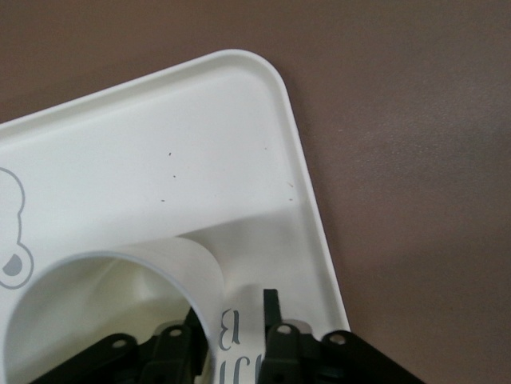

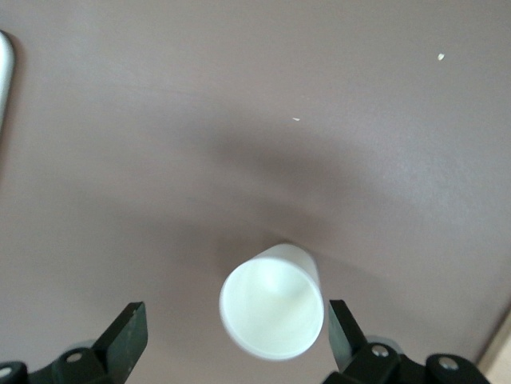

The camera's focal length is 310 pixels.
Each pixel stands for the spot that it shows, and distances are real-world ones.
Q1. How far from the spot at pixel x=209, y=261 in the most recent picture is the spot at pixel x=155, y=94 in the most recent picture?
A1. 183 mm

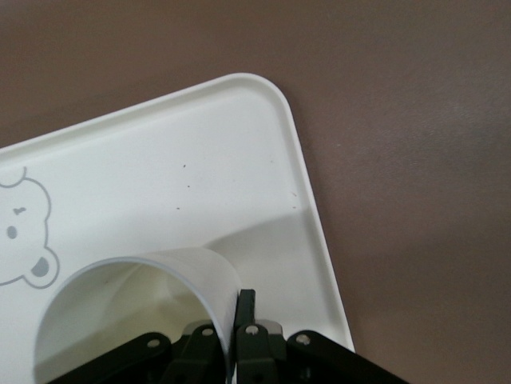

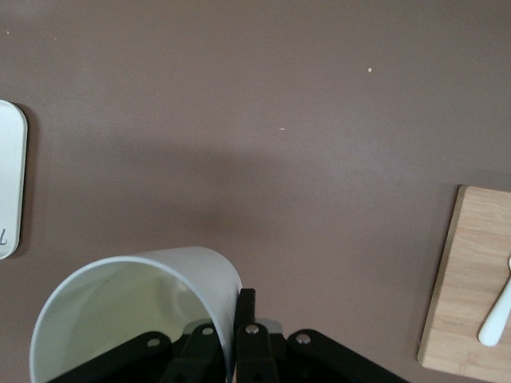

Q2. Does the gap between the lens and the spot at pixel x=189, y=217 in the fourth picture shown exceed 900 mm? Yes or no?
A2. No

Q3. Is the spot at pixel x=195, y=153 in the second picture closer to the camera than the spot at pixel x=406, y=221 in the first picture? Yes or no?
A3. No

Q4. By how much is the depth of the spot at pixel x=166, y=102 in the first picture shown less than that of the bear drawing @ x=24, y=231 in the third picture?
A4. 37 mm

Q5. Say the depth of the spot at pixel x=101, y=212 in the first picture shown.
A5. 198 mm

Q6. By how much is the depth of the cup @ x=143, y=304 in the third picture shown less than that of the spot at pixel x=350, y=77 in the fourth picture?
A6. 195 mm

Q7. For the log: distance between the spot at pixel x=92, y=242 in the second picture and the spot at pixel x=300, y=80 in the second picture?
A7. 292 mm

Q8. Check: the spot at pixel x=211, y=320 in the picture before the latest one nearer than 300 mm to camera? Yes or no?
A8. Yes

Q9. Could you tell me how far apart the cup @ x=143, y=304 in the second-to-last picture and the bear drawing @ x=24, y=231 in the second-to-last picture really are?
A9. 122 mm

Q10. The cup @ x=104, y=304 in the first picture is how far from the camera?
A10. 164 mm

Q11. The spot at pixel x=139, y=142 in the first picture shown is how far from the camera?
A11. 194 mm

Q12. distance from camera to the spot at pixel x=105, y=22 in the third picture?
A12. 222 mm

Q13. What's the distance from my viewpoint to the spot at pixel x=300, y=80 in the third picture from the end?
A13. 282 mm

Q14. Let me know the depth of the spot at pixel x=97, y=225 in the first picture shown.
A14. 199 mm

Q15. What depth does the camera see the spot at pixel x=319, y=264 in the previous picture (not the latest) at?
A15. 200 mm

